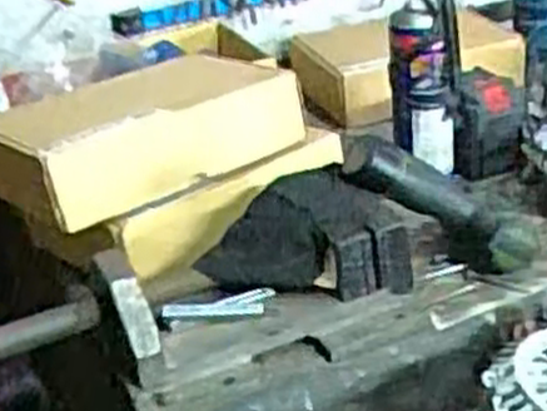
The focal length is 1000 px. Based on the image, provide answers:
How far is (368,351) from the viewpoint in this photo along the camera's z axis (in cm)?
85.6

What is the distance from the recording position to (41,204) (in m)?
0.98

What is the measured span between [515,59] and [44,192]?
2.246 feet

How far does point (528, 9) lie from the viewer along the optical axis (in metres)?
1.49

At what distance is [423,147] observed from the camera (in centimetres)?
111.7

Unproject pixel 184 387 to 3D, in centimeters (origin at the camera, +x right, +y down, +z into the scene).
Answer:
(-7.0, 14.6, 82.7)

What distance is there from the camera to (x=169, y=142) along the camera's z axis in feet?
3.25

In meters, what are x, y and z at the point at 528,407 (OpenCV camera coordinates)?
(0.175, 0.139, 0.674)

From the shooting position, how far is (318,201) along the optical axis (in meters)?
0.89

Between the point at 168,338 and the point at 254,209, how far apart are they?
13.3cm

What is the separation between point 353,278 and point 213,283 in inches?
4.76

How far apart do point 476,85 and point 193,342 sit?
456 mm

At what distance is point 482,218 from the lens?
0.96 meters

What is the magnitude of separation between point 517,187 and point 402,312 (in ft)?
0.97

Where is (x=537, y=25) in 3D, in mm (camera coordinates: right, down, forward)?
(394, -270, 1461)

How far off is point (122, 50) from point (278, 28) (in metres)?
0.29

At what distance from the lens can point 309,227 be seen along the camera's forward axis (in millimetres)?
875

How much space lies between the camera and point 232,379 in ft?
2.75
